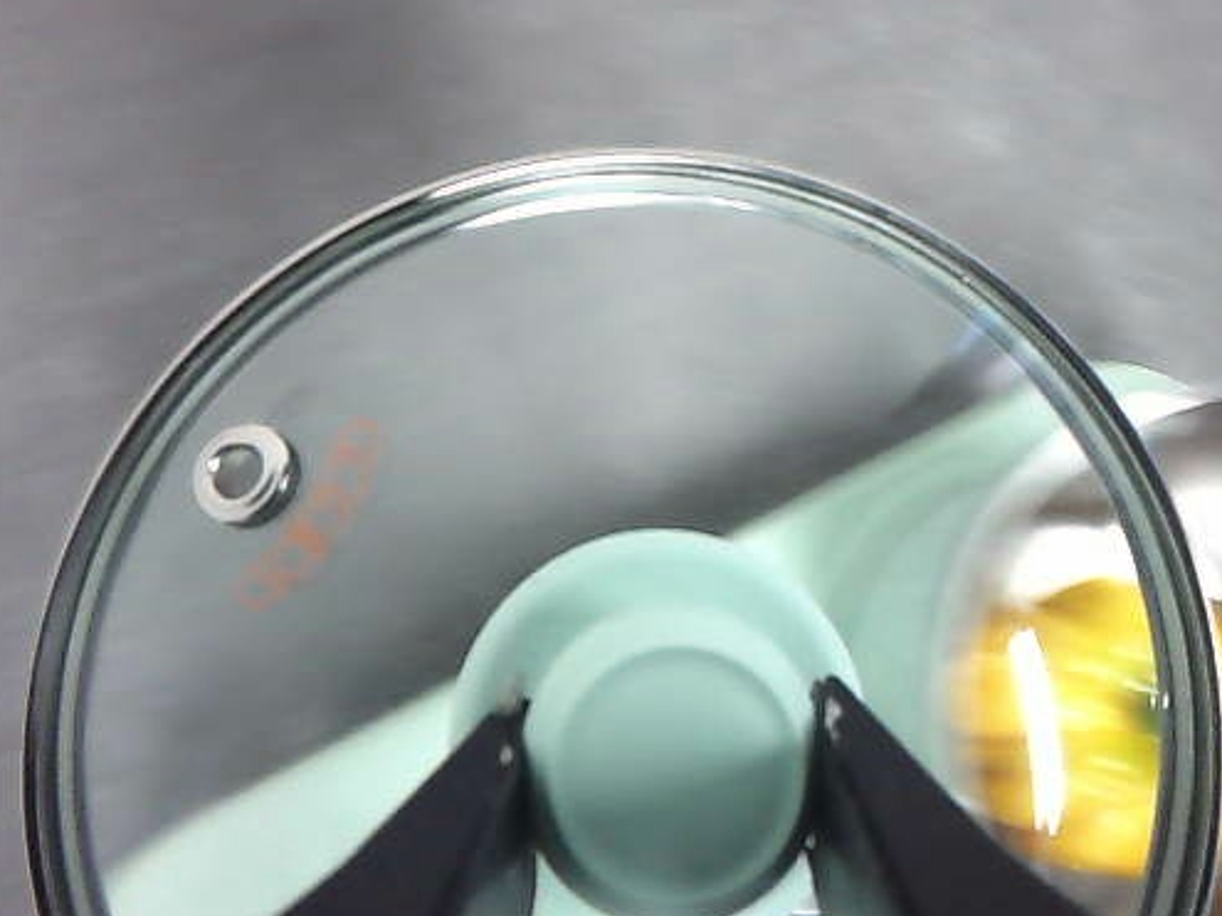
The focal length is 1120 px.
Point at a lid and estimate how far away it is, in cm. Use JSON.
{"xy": [618, 606], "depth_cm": 11.8}
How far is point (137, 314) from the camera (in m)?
0.367
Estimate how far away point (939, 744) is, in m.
0.213
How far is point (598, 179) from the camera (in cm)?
16.7
